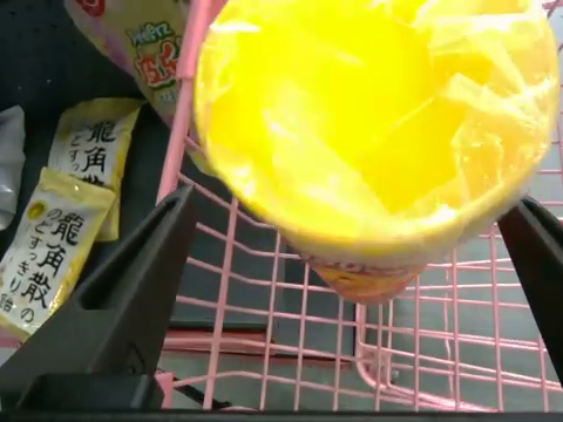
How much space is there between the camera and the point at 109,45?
1.145 ft

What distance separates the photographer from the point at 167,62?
33.3 centimetres

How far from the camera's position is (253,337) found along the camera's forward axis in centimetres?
38.9

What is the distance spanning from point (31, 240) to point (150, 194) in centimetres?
15.2

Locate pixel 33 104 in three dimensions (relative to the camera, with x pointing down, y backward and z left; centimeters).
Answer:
(-14.7, -56.4, 34.0)

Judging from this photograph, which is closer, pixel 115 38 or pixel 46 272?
pixel 115 38

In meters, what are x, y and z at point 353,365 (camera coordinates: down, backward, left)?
(0.288, -0.712, -0.135)

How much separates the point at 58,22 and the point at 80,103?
0.483 ft

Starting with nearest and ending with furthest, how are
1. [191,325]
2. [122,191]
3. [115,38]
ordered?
[115,38] → [191,325] → [122,191]

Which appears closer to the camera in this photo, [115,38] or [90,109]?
[115,38]

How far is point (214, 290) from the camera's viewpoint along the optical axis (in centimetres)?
41.0

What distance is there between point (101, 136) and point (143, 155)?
2.29 inches

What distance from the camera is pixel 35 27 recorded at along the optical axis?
0.42m

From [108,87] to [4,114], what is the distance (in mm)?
189

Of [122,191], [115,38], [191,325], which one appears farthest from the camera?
[122,191]

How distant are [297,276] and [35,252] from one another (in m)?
0.31

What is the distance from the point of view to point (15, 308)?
1.533 ft

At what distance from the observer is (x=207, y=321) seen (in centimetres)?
40.3

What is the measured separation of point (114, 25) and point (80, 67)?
7.00 inches

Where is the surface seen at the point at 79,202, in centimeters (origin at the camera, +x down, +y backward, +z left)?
(-1.1, -48.8, 24.2)

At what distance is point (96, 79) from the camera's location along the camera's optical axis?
1.618ft

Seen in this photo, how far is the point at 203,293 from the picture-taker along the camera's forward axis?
0.41 meters

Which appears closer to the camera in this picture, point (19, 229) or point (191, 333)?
point (191, 333)
